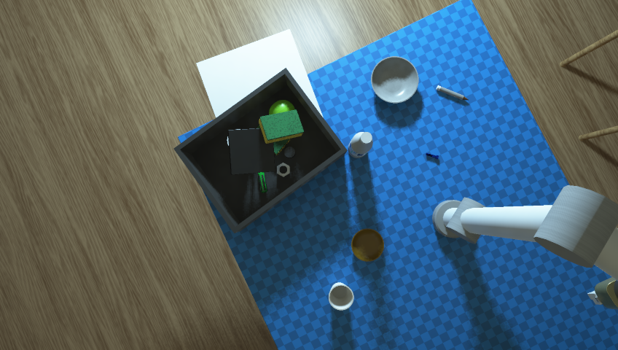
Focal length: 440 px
<question>Depth to the bottle at (360,144), please. Give it in metres. Tell me briefly.</question>
<answer>It's 1.20 meters away.</answer>
<question>Depth to the cup at (340,297), please. Give it in metres. Tell me briefly.</question>
<answer>It's 1.35 meters away.</answer>
<question>Depth to the bowl at (394,79), please. Give it in metres. Tell me briefly.</question>
<answer>It's 1.39 meters away.</answer>
